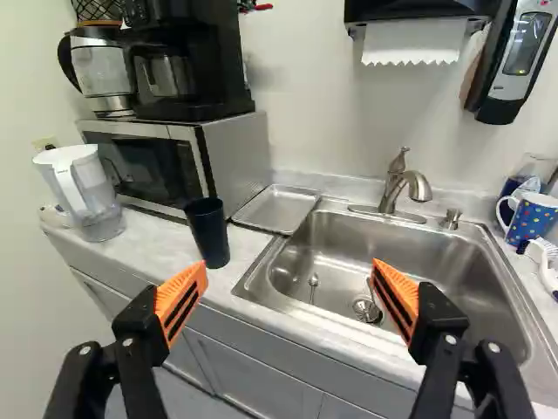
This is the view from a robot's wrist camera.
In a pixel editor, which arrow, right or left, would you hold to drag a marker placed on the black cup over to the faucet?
right

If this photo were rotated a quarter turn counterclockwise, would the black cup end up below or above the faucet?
below

